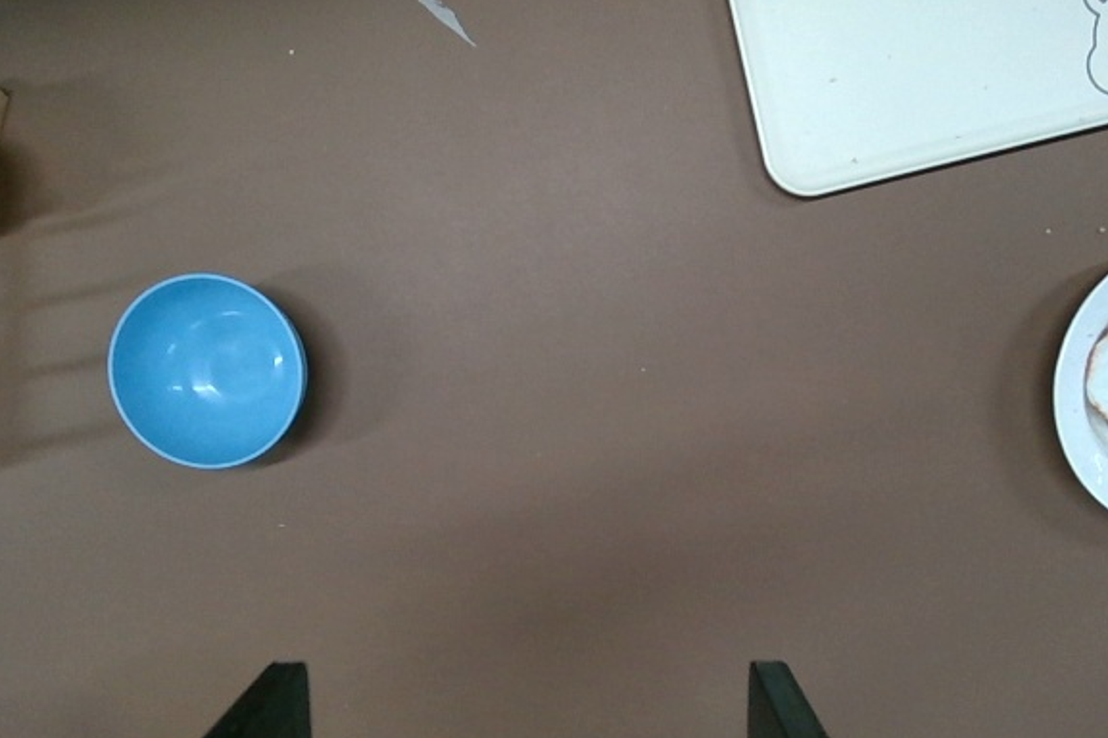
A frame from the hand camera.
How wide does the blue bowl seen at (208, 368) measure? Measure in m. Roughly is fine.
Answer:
About 0.13 metres.
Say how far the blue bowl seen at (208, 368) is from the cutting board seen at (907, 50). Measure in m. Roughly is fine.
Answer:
About 0.56 metres.
